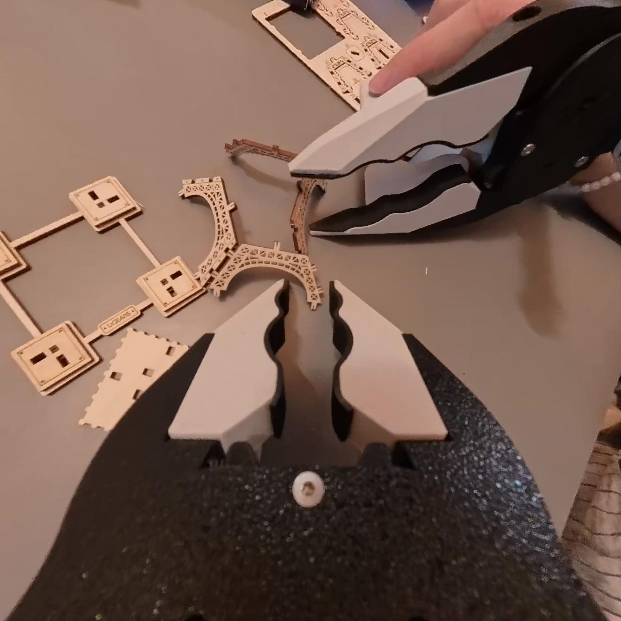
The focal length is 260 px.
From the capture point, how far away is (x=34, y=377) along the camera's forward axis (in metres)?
0.116

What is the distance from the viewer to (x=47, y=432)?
11.6 cm

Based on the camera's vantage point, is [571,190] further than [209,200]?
Yes

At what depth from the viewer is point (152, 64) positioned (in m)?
0.172

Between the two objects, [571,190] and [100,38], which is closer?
[100,38]

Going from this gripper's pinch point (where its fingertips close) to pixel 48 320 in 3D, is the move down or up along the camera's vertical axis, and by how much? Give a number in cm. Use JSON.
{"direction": "down", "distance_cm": 1.9}

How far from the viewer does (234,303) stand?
14.8 cm

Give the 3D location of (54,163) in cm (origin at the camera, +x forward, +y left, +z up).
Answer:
(14.4, 14.1, 8.1)

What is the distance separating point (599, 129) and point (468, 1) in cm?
8.6

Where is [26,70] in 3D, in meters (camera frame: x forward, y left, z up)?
(0.152, 0.166, 0.140)

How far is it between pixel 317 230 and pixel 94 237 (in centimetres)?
12.3

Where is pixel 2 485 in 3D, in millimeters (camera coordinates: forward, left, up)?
(108, 128, -73)

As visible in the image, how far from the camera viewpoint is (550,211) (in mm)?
223

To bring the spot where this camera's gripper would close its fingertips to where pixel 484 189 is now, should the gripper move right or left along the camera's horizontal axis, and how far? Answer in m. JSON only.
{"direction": "right", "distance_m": 0.101}

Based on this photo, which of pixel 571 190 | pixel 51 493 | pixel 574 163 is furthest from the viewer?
pixel 571 190

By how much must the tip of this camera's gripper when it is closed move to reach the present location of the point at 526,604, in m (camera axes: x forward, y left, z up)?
(-0.115, -0.031, -0.057)

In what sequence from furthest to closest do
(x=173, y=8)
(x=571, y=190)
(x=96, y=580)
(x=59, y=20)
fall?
1. (x=571, y=190)
2. (x=173, y=8)
3. (x=59, y=20)
4. (x=96, y=580)

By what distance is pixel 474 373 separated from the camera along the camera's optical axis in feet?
0.560

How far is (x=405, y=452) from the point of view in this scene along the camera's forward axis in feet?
0.199

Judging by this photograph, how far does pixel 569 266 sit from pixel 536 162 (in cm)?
12.8

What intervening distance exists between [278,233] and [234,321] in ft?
0.272

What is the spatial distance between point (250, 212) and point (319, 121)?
0.094 metres

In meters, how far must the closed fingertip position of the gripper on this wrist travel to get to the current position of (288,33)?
0.212

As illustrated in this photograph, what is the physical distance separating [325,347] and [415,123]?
11.6cm

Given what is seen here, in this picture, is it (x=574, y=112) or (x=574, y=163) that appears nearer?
(x=574, y=112)

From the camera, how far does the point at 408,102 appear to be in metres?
0.105

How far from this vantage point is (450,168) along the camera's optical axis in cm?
14.8
